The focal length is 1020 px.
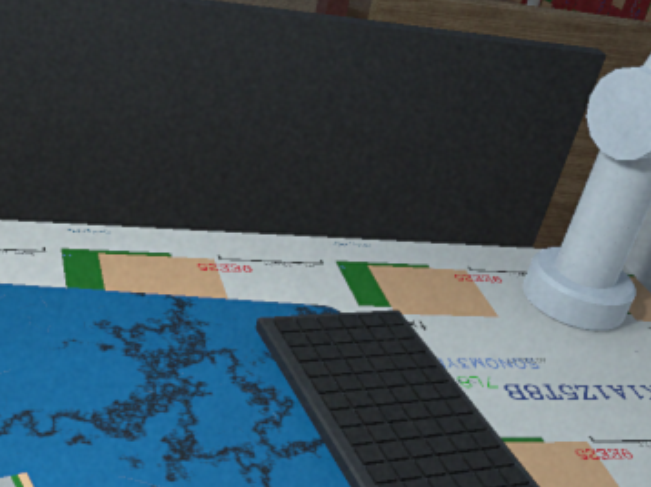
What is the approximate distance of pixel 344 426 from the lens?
0.701 metres

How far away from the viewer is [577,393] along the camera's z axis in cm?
83.4

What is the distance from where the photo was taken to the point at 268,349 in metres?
0.786

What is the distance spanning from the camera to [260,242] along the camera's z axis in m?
0.938

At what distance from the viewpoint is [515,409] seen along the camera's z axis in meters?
0.794
